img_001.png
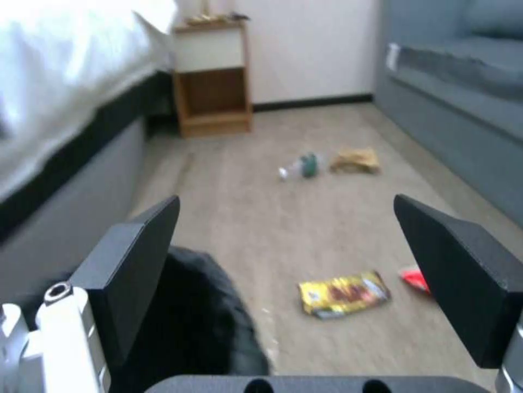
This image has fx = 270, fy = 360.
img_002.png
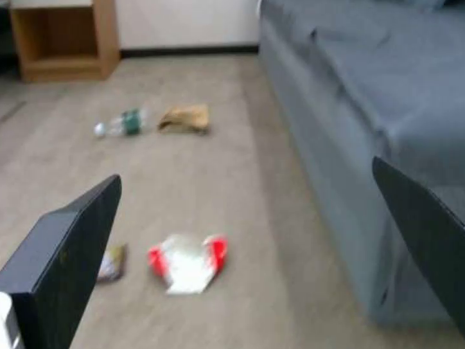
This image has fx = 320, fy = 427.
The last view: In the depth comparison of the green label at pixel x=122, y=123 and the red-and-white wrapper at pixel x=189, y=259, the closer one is the red-and-white wrapper.
